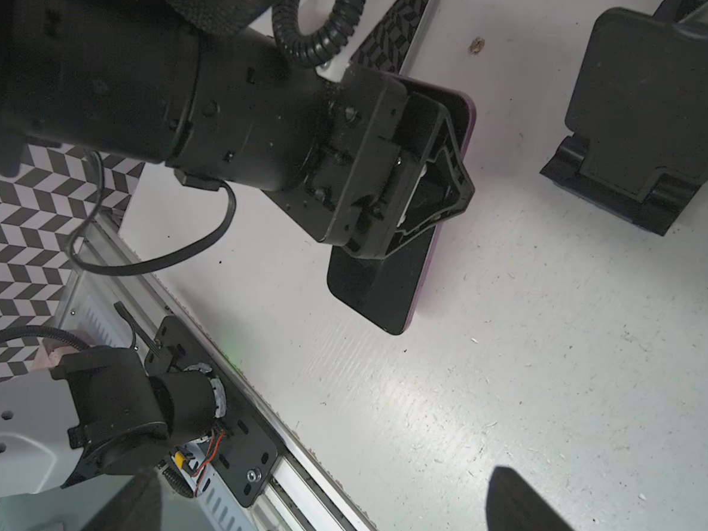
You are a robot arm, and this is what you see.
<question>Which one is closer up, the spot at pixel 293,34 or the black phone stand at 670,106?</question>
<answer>the spot at pixel 293,34</answer>
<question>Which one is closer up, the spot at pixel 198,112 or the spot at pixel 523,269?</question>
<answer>the spot at pixel 198,112</answer>
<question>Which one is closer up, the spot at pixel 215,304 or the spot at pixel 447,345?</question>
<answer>the spot at pixel 447,345</answer>
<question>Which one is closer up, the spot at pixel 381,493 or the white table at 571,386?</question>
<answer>the white table at 571,386</answer>
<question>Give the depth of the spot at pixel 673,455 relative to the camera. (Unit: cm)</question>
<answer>23.8 centimeters</answer>
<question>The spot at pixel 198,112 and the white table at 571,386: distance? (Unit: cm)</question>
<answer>25.3 centimeters</answer>
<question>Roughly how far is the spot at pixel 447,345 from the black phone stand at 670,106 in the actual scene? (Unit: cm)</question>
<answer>17.3 centimeters</answer>
